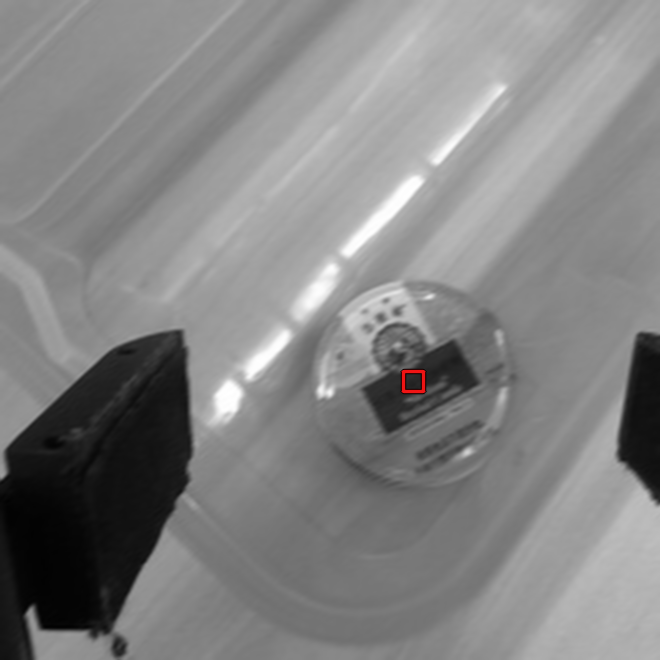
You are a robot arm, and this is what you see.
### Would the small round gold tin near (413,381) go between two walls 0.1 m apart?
Yep

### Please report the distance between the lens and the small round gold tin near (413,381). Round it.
0.20 m.

